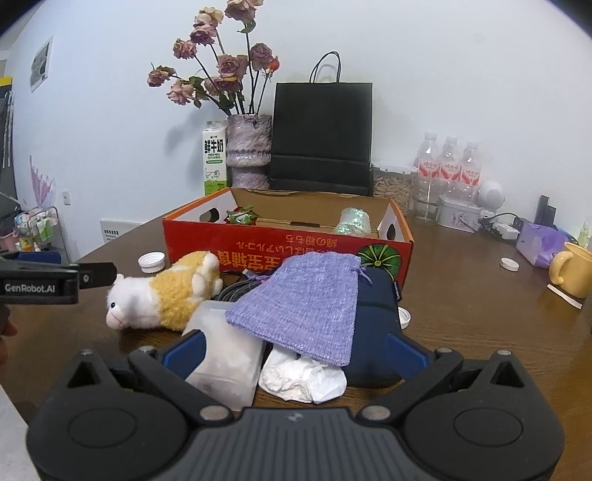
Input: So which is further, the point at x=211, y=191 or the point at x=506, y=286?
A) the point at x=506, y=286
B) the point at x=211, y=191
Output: B)
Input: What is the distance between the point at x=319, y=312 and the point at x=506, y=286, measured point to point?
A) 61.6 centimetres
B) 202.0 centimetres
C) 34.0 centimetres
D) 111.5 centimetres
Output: C)
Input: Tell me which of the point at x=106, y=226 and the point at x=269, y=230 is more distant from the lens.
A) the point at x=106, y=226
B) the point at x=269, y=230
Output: A)
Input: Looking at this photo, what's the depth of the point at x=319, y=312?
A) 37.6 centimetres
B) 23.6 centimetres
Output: B)
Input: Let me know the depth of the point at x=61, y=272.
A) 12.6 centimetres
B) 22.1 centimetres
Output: A)
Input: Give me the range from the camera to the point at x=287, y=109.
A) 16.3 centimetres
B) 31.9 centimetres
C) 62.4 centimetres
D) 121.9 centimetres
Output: C)
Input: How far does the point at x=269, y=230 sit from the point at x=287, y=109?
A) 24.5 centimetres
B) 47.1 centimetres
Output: B)
